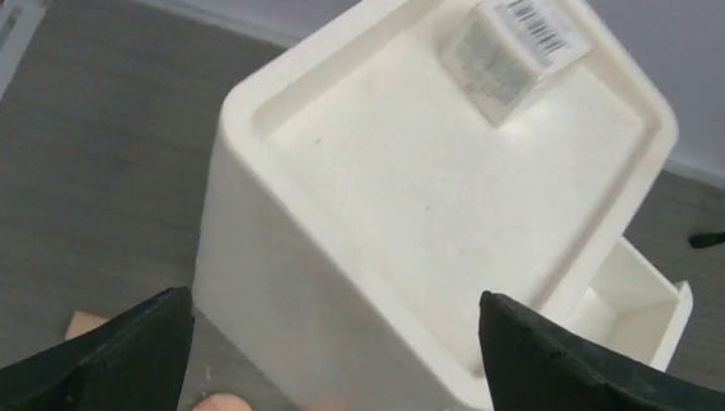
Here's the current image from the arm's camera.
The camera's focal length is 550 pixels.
Need the closer of point <204, 302> and point <127, 102> to the camera.
A. point <204, 302> B. point <127, 102>
-> A
Point <491, 354> nearer to the lens than point <65, 47>?
A. Yes B. No
-> A
Depth reading at point <41, 1>?
A. 0.291m B. 0.561m C. 0.151m D. 1.081m
-> B
In this picture, how far from the camera is point <536, 135>?
A. 1.284m B. 0.355m C. 0.676m
-> B
Distance from camera to point <609, 104>: does it exceed 0.2m?
A. Yes B. No
-> A
